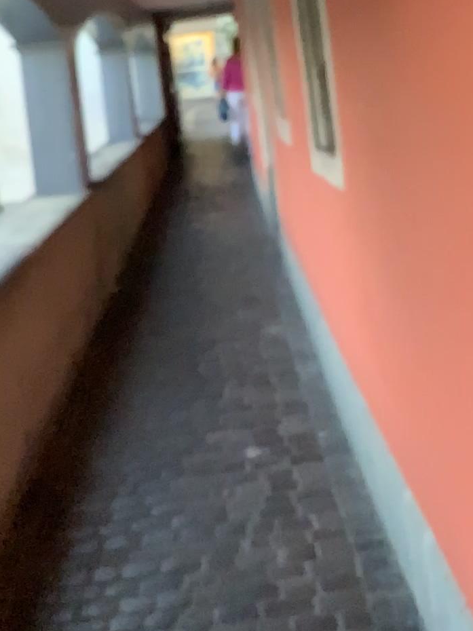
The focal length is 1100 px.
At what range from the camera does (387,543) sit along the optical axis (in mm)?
2877

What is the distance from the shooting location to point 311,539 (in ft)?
10.1

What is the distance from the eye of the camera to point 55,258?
16.1ft

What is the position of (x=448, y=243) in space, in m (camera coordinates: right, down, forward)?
(0.33, -0.11, 1.75)

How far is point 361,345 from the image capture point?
3.07m

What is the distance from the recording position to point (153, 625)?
272cm

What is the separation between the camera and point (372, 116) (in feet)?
7.60

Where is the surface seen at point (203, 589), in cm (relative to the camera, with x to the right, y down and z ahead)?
(-8, 69, 287)

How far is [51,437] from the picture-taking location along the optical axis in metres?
4.16

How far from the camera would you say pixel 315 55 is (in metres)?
3.64

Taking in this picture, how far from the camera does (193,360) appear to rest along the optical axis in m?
4.85
